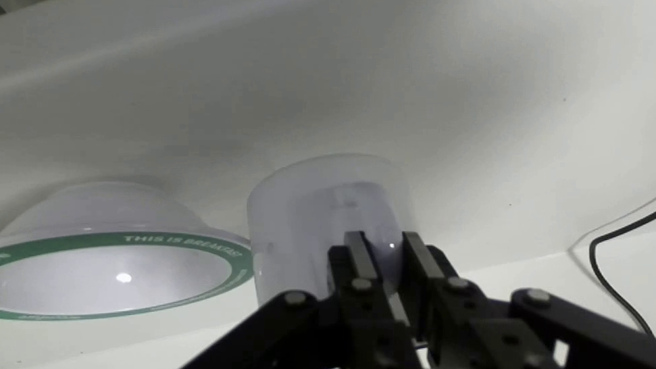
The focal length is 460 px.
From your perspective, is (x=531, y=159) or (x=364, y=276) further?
(x=531, y=159)

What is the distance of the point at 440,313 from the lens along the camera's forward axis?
123 millimetres

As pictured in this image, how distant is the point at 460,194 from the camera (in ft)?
1.202

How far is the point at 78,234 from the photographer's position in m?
0.173

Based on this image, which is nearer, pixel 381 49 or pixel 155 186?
pixel 381 49

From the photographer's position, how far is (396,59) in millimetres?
194

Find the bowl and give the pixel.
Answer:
[97, 276]

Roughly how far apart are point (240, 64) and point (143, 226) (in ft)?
0.256

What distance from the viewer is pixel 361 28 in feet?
0.568

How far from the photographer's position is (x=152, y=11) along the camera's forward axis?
0.528 ft

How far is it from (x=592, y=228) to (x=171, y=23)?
0.556 meters

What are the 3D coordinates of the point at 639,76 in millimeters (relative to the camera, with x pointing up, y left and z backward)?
(55, -158, -254)

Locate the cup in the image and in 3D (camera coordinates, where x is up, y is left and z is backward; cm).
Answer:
(307, 232), at (-1.9, 0.8, -17.8)

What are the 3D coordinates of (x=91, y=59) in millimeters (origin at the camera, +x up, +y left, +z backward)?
(44, 84, -159)

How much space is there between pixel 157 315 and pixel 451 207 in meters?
0.379

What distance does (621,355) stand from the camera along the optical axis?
0.101 metres

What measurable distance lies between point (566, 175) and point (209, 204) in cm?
27.3

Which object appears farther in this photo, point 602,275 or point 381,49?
point 602,275

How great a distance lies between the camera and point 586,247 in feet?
2.151
